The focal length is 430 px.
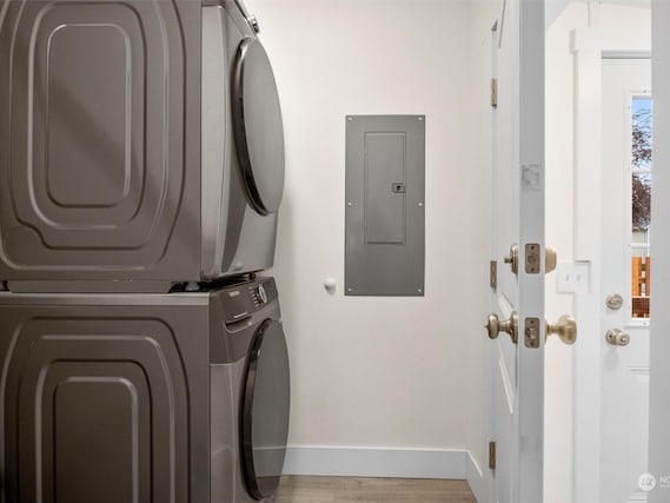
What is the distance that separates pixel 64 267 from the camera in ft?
4.15

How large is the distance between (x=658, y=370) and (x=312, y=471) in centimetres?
199

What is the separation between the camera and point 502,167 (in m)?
1.47

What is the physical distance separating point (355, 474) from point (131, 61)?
2.10 m

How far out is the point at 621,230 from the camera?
1.88 m

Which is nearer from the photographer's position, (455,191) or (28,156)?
(28,156)

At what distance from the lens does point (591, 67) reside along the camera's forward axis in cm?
181

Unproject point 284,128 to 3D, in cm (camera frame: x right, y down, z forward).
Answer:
(-27, -66, 231)

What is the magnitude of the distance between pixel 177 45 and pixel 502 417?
1.53 metres

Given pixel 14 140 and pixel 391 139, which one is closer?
pixel 14 140

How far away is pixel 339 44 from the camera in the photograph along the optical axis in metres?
2.27

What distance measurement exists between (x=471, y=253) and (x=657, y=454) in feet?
5.30

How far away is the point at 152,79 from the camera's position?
4.03 feet

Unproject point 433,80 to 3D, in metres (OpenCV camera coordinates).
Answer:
(0.53, -0.91, 2.25)

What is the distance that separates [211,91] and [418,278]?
4.69ft

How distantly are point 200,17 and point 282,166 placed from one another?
74 centimetres

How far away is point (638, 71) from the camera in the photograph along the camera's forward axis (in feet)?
6.16

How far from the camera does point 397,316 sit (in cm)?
227

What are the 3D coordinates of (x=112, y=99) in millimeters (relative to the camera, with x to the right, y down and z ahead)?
(-636, -435, 1239)

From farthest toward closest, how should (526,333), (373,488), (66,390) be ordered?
(373,488)
(66,390)
(526,333)

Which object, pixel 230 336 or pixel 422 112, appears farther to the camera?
pixel 422 112

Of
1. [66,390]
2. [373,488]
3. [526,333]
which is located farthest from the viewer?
[373,488]

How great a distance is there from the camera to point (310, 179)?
7.54 feet
